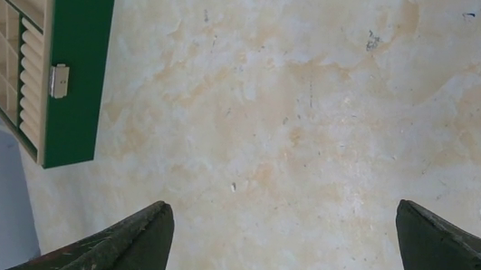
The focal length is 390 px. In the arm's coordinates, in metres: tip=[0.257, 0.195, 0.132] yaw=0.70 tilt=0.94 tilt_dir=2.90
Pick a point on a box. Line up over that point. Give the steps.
Box: pixel (64, 43)
Where the gripper would land: (407, 165)
Offset right in the picture ≈ -0.337 m
Offset up in the picture ≈ 0.090 m
Picture right, in the arm's axes = (cos(yaw), sin(yaw)) = (cos(0.70), sin(0.70)) = (0.765, 0.644)
Picture up, in the arm's axes = (-sin(yaw), cos(yaw)) = (-0.644, 0.765)
Move = offset right × picture right + offset up × picture up = -0.337 × (0.765, 0.644) + 0.090 × (-0.644, 0.765) = (-0.316, -0.148) m
Goal = tip + move = (0.257, 0.195) + (-0.316, -0.148) = (-0.059, 0.047) m
Length of the move = √((-0.316)² + (-0.148)²) = 0.349 m
Already lined up (within 0.02 m)? 0.349 ≥ 0.02, so no
